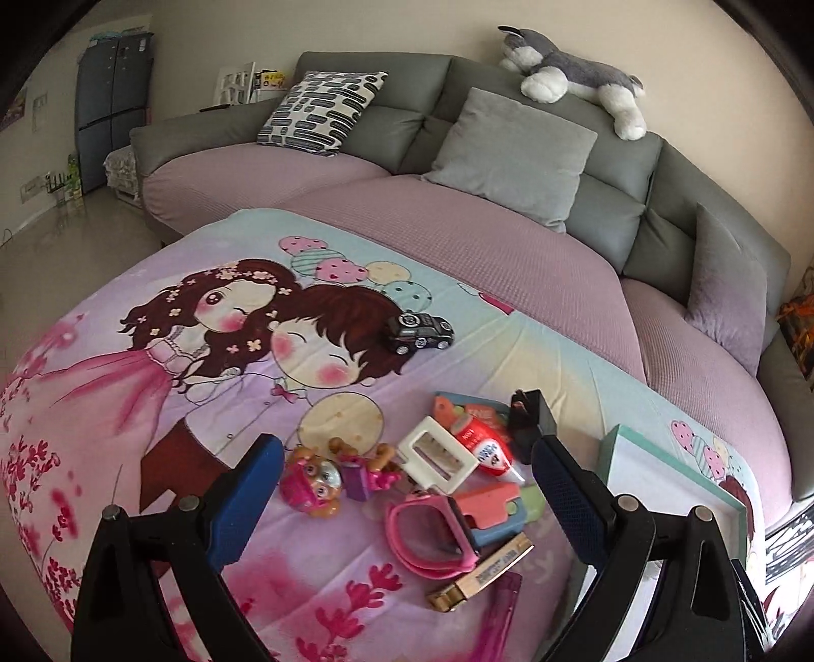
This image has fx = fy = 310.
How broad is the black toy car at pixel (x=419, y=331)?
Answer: 3.3 cm.
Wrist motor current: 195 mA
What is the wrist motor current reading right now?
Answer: 195 mA
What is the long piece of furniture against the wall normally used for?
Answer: It is a sofa, normally used for sitting or lounging on.
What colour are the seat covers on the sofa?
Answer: Dusty pink
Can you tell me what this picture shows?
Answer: A black two-fingered gripper reaches over a table with a colourful cartoon-print cover and a pile of small objects, with a cushioned sofa and a plush toy dog behind it.
